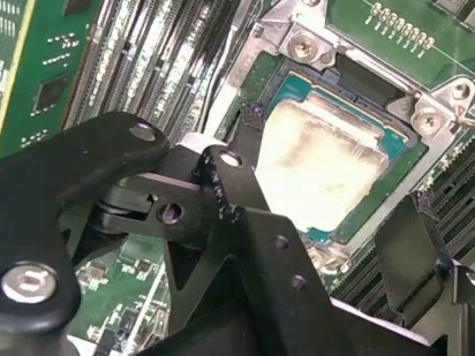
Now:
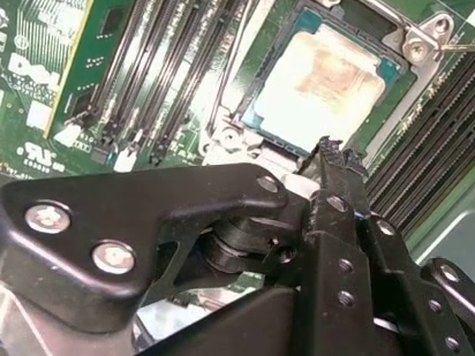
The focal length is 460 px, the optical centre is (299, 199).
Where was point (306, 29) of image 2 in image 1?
[291, 96]
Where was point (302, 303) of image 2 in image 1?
on the gripper
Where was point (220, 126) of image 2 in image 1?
hidden
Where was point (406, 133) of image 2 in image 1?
hidden
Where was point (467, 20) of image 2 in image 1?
out of view
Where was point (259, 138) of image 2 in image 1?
hidden
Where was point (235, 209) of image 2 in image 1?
on the gripper
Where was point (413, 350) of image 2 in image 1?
on the gripper
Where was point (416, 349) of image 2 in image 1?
on the gripper
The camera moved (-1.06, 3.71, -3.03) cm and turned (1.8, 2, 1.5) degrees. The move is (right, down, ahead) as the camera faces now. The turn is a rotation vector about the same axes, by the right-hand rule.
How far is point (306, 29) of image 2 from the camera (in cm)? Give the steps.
Same point in image 1: (291, 96)
Lens distortion: small
Corrected for the turn = (291, 96) rotated by (-1.8, -2, -1.5) degrees = (273, 111)
Shift in y = 111 − 29 = 82 px
Pixels from centre = 111 − 199 = -88 px
Depth = (focal length × move down − pixels from centre × move ahead) / shift = (460 × 3.71 − (-88) × (-3.03)) / 82 = (1706.6 − 266.64) / 82 = 1439.96 / 82 = 17.6 cm
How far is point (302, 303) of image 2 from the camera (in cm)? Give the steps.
Same point in image 1: it moves with the camera, so can't triangulate
Depth by eye ≈ 8.0 cm
